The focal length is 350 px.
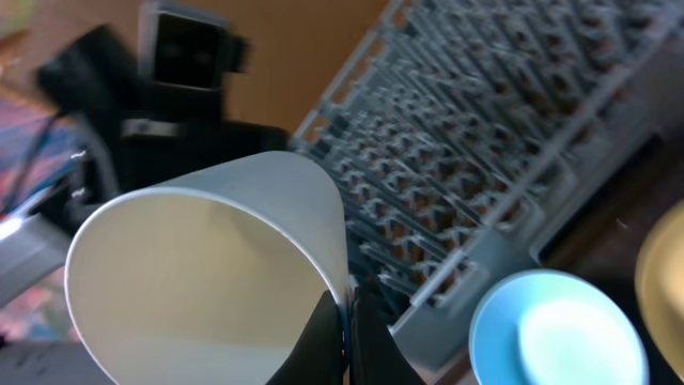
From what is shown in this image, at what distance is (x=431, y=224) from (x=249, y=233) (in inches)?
13.55

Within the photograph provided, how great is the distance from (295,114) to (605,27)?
26.83 inches

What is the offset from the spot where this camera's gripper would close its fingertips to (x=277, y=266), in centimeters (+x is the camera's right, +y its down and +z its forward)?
(-2.5, -0.4, 4.8)

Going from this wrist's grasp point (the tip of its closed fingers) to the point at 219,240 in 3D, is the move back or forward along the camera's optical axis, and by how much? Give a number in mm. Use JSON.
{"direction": "forward", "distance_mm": 39}

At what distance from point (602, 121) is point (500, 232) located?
4.73 inches

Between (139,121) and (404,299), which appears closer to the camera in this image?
(139,121)

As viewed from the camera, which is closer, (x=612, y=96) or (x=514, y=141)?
(x=612, y=96)

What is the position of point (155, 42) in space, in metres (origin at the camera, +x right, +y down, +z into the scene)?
(-0.101, -0.082, 0.190)

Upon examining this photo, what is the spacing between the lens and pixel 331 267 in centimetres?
8.2

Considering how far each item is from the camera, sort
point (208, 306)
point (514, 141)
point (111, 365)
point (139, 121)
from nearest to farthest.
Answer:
point (111, 365)
point (208, 306)
point (139, 121)
point (514, 141)

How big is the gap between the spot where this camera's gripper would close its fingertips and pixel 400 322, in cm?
24.0

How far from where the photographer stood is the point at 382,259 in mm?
486

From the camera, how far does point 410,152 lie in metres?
0.55

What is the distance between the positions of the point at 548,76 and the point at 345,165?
0.36 metres

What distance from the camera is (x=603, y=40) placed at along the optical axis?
0.38 meters

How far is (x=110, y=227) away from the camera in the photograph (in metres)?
0.09

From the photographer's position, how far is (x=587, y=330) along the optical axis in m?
0.28

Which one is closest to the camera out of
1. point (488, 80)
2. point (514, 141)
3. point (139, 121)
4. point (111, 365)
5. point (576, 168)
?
point (111, 365)

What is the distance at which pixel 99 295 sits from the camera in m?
0.10

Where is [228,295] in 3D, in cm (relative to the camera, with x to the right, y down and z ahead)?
(-4.1, 3.9, 12.8)

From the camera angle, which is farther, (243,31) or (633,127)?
(243,31)

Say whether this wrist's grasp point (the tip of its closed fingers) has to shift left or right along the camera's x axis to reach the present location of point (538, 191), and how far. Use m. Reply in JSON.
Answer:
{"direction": "right", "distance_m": 0.171}

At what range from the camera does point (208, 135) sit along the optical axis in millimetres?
220

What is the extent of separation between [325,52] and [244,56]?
2.322 ft

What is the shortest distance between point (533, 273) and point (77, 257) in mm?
314

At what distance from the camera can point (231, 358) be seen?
0.372 ft

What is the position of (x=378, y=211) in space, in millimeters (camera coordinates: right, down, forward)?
(62, 31, 539)
